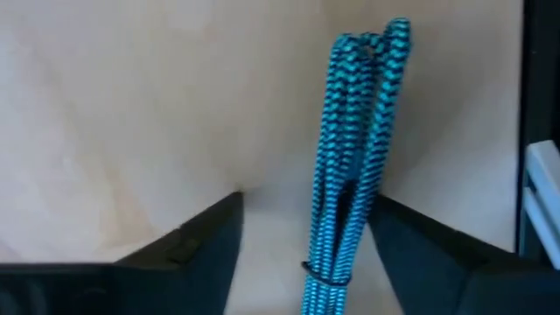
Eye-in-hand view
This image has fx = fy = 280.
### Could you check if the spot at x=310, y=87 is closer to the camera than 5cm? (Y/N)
N

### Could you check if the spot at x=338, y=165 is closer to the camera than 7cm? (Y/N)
N

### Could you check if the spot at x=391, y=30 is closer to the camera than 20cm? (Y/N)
Y

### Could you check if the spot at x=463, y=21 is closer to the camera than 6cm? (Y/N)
N

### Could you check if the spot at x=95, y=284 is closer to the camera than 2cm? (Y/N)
N

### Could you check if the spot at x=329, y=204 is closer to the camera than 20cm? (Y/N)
Y

